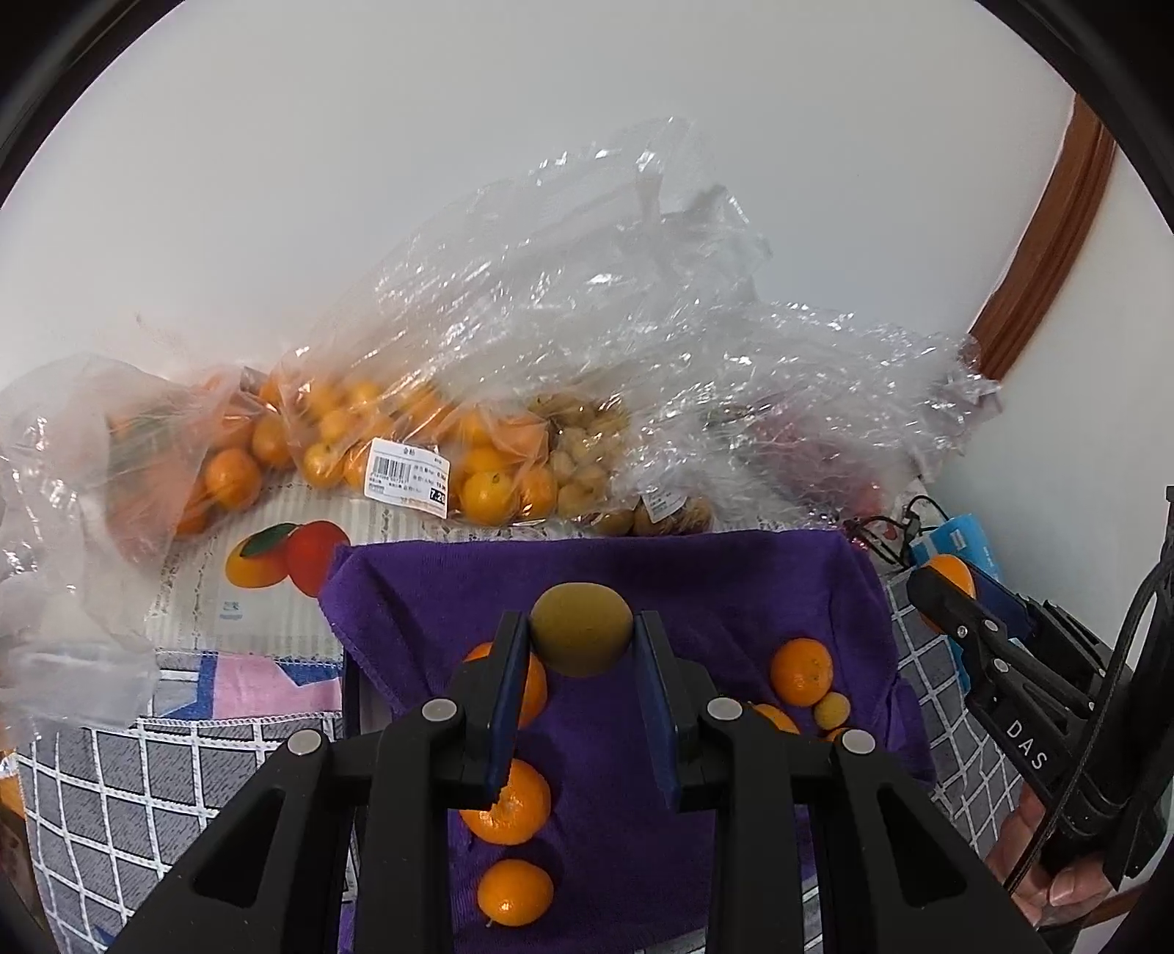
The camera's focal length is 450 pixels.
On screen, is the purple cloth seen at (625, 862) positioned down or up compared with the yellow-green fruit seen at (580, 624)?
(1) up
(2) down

2

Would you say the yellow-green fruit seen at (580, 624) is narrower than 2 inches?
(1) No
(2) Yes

2

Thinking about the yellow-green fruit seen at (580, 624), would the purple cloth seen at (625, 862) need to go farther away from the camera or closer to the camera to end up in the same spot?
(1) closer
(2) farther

1

